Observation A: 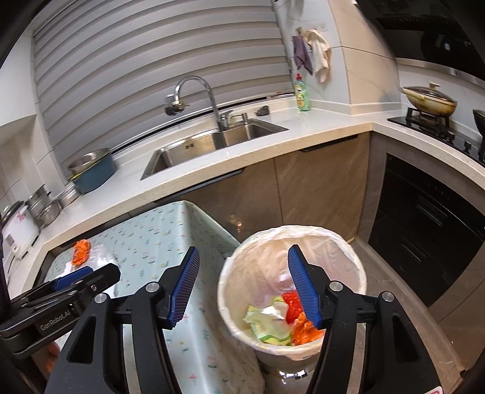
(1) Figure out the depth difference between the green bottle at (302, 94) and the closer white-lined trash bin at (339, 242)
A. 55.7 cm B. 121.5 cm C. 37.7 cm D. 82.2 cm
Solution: A
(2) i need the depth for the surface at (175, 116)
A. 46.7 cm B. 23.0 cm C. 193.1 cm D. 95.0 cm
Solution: D
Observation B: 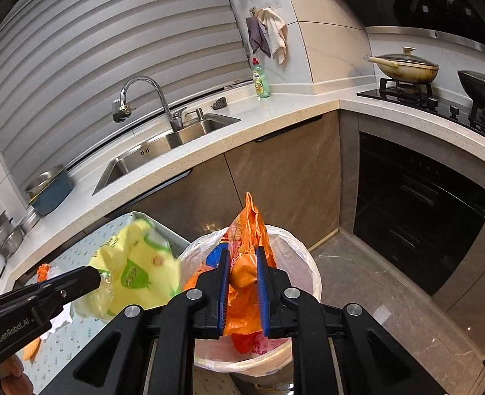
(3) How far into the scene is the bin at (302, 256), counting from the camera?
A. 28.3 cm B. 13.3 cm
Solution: A
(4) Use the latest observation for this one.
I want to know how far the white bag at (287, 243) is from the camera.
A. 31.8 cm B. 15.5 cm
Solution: A
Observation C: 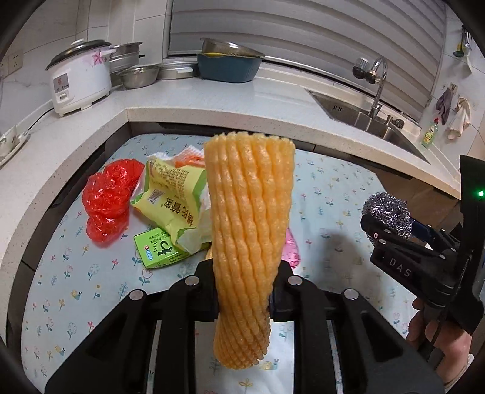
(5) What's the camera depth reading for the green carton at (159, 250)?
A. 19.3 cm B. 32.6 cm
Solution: A
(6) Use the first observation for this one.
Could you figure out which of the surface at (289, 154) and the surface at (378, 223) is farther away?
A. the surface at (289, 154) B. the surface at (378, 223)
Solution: B
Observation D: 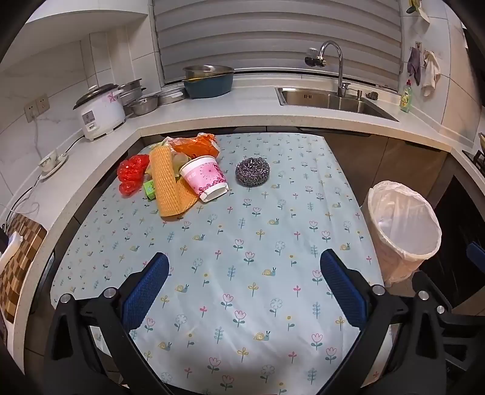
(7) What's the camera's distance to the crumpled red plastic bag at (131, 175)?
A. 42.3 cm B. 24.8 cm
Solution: A
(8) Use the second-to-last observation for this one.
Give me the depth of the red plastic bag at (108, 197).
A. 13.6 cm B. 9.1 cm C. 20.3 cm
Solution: C
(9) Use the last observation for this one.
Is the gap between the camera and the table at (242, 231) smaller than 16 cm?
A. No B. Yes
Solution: A
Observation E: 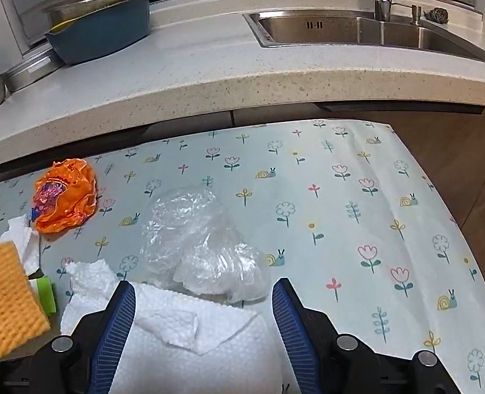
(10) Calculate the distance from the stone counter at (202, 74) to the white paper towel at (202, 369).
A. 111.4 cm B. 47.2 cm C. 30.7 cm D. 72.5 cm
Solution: C
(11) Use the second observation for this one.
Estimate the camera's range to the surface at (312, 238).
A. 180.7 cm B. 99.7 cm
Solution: B
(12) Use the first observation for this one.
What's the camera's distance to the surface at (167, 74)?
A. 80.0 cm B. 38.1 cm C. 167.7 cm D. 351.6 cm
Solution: A
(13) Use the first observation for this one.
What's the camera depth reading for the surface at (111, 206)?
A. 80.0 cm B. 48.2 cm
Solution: B
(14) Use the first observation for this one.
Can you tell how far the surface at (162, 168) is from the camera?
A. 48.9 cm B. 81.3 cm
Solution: B
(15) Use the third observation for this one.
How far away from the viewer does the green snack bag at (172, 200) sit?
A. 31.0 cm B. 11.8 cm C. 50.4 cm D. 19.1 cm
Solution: D
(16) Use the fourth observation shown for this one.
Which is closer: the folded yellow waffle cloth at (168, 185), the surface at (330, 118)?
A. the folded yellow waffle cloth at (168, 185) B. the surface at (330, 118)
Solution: A
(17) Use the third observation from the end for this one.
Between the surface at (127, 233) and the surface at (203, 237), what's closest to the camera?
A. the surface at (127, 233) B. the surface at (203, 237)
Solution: B
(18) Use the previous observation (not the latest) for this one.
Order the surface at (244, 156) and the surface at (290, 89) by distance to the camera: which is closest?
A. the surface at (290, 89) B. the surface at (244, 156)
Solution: B
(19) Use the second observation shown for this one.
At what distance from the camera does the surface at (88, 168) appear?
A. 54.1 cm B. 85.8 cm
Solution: B
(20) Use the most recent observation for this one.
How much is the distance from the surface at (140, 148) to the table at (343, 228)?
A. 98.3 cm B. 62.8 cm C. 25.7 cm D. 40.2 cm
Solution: C
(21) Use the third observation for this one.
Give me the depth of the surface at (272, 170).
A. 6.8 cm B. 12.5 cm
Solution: A
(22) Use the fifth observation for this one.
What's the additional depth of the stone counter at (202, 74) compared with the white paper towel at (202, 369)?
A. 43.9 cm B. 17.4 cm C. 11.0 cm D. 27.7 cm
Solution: B
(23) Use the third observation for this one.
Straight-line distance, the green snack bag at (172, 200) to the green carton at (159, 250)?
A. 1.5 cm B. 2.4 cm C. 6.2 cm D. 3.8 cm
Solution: C
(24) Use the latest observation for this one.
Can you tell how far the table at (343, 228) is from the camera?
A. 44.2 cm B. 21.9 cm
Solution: B
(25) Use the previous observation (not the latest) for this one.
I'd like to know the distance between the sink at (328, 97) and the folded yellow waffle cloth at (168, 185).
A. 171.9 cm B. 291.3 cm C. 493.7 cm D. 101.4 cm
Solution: D
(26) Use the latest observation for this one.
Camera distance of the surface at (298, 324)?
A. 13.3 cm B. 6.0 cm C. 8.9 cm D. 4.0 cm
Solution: C
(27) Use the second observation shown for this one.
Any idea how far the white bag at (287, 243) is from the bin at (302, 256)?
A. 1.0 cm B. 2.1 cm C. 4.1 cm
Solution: C
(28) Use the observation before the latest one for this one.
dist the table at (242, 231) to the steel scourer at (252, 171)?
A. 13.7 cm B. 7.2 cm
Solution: A
